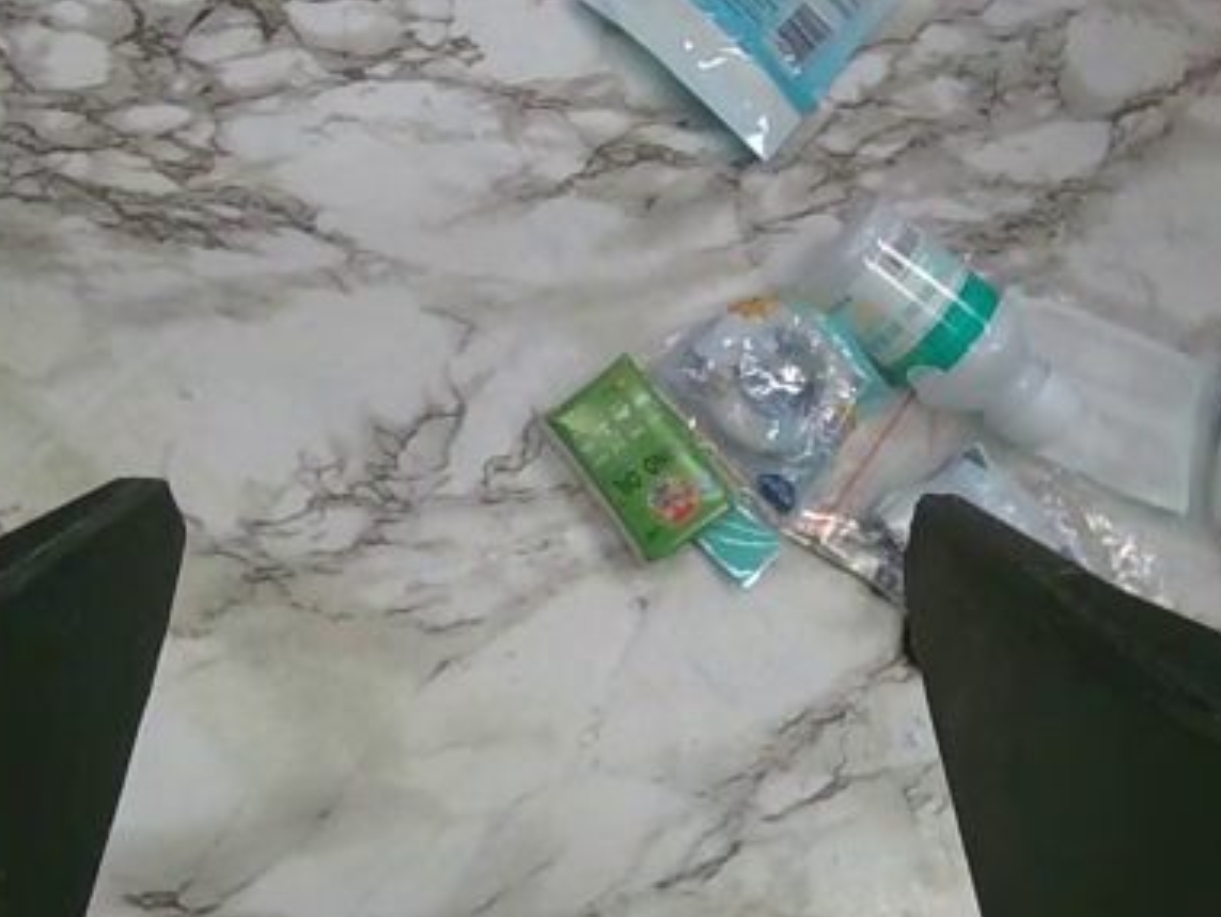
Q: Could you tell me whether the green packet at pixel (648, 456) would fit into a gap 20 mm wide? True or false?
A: False.
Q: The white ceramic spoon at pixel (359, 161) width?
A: This image doesn't seem to have a white ceramic spoon in it.
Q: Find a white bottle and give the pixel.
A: (927, 296)
